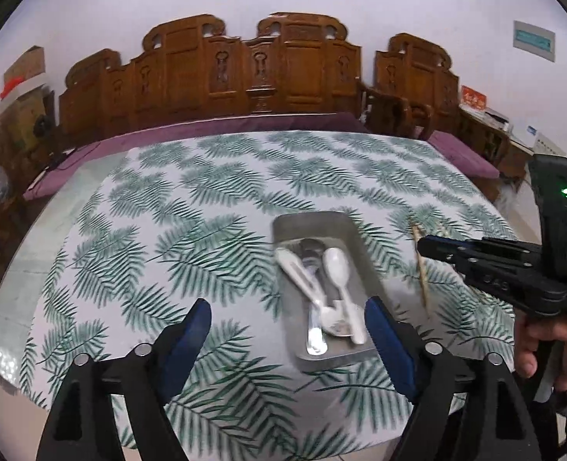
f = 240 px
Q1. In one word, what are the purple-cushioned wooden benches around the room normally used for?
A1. Sitting

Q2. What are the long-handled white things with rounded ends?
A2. They are white spoons.

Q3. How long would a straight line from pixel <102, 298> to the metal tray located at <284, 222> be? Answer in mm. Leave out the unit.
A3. 316

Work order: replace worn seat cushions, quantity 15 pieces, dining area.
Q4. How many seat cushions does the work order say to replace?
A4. 15 pieces

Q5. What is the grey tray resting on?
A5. The grey tray is resting on a table covered with a leaf-patterned cloth.

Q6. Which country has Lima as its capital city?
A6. Lima is the capital city of Peru.

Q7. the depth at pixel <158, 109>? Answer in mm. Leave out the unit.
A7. 1157

